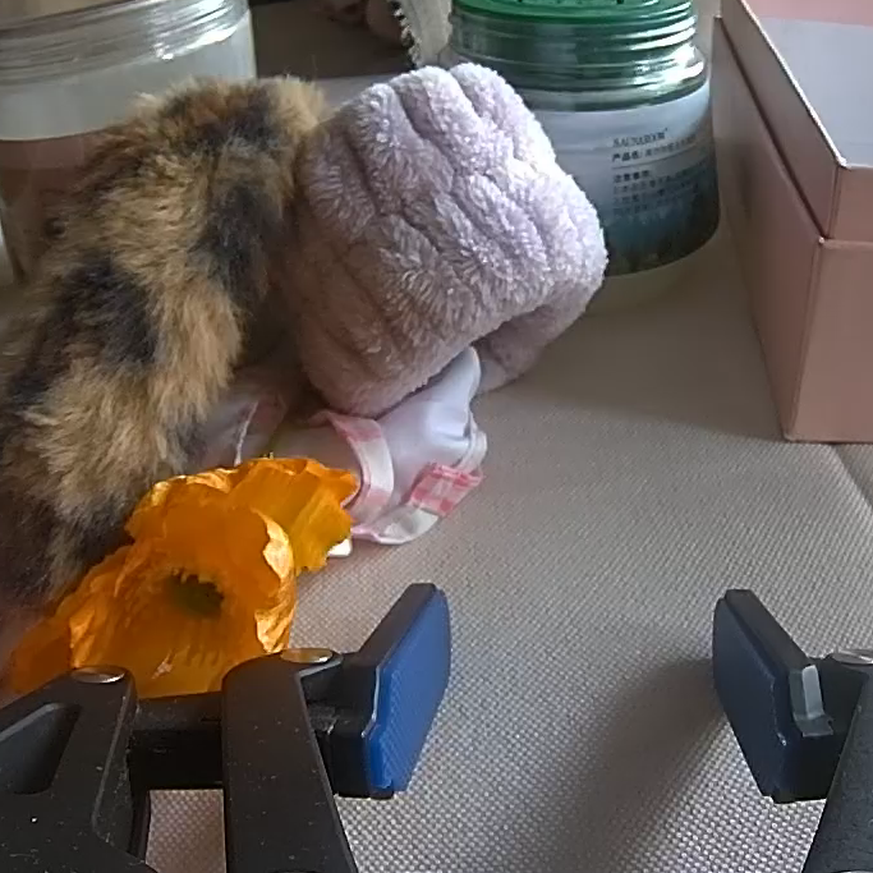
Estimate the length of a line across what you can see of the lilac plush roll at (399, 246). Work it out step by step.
Actual size ≈ 6.0 cm
Edge pixels: (281, 286), (576, 188)
Size in the image = √((576 − 281)² + (286 − 188)²) = 311 px
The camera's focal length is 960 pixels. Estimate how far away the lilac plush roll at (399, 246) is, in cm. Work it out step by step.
Distance from the camera = focal length × actual size ÷ size in the image = 960 × 6.0 ÷ 311 = 18.5 cm
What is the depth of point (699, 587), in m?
0.18
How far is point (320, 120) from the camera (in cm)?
18.2
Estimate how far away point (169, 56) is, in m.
0.19
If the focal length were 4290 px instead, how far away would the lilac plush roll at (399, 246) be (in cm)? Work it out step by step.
Distance from the camera = focal length × actual size ÷ size in the image = 4290 × 6.0 ÷ 311 = 82.8 cm
